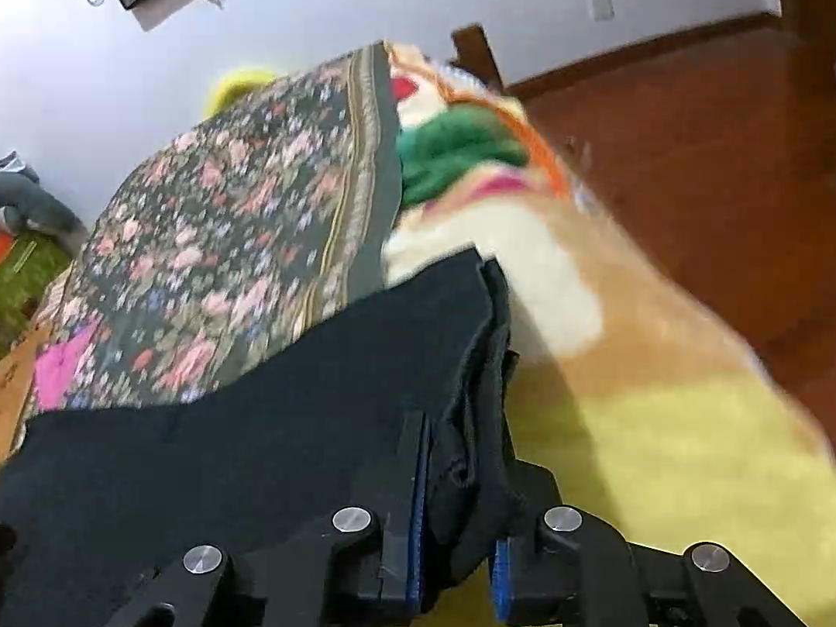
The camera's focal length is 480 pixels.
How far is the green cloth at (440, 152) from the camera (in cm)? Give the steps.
Actual size: about 9.7 cm
Edges: (402, 167), (508, 128)
Size in the image = sqrt((508 - 402)^2 + (167 - 128)^2) = 113 px
Distance from the camera = focal length * actual size / size in the image = 480 * 9.7 / 113 = 41.2 cm
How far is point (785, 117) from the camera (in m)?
1.111
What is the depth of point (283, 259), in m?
0.403
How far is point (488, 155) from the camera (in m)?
0.376
